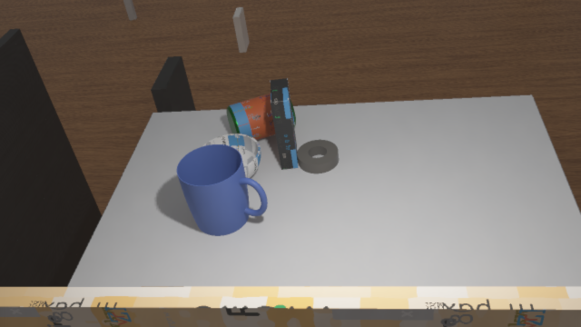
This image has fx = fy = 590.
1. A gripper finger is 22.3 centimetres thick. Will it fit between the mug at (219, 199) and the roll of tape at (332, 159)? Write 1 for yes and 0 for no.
0
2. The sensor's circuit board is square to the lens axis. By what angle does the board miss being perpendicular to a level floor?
38°
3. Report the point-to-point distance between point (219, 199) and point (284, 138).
17.6 centimetres
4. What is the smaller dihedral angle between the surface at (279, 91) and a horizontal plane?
0°
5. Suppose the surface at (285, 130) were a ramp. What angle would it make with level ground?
90°
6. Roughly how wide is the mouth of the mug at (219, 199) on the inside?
9.5 centimetres
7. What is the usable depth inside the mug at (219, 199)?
10.4 centimetres
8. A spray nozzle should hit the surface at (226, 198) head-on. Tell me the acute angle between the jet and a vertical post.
89°
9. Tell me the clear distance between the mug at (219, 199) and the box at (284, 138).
8.9 centimetres
